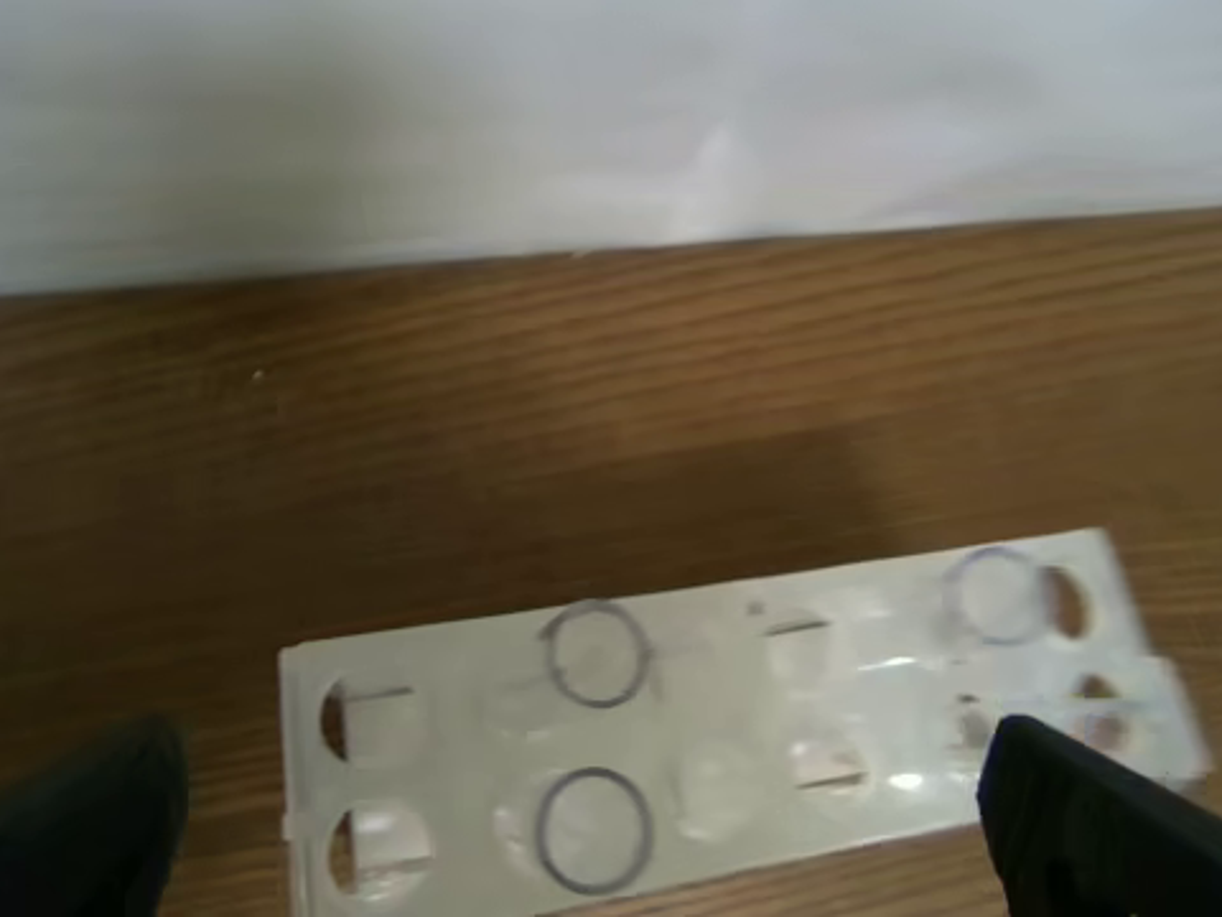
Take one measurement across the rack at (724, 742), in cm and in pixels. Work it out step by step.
Actual size ≈ 18.5 cm
Edge pixels: (285, 799), (1172, 667)
Size in pixels = √((1172 − 285)² + (799 − 667)²) = 897 px
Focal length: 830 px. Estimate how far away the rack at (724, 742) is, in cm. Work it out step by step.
Distance from the camera = focal length × actual size ÷ size in pixels = 830 × 18.5 ÷ 897 = 17.1 cm
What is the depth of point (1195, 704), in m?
0.274
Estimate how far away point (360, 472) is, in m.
0.263
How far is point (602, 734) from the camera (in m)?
0.163
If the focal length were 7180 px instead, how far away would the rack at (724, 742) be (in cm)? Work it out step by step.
Distance from the camera = focal length × actual size ÷ size in pixels = 7180 × 18.5 ÷ 897 = 148.1 cm
